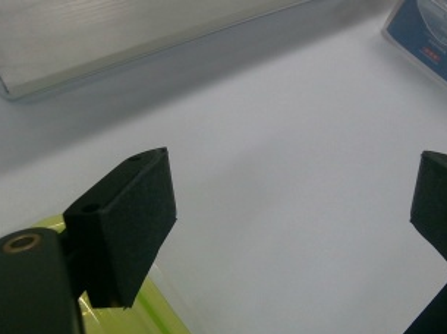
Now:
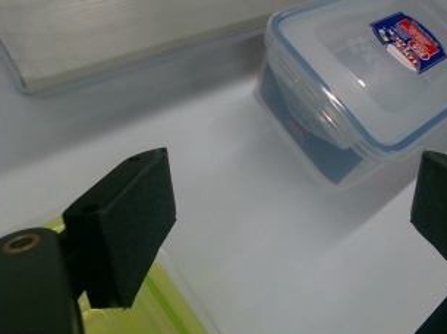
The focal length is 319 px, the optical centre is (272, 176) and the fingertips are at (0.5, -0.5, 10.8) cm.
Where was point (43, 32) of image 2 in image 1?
[25, 37]
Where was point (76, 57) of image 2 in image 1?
[60, 61]
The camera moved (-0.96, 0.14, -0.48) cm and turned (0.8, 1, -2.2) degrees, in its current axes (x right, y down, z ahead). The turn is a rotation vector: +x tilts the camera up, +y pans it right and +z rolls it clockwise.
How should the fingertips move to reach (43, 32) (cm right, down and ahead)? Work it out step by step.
In image 1: (25, 37)
Lens distortion: small
With the camera's turn undone = (25, 37) rotated by (-0.8, -1, 2.2) degrees = (23, 31)
Disparity in x = 23 - 43 = -20 px
Pixels from centre = 23 - 272 = -249 px
Depth = (focal length · move right - pixels from centre · move ahead) / disparity = (319 · (-0.96) - (-249) · (-0.48)) / (-20) = (-306.24 - 119.52) / (-20) = -425.76 / (-20) = 21.3 cm
Right of the camera ≈ -15.5 cm
Down from the camera ≈ -9.7 cm
Offset = (right, down, depth) - fingertips = (-15.5, -9.7, 21.3) - (0.5, -0.5, 10.8) = (-16.0, -9.2, 10.5) cm
Would the fingertips close on that exact spot? no
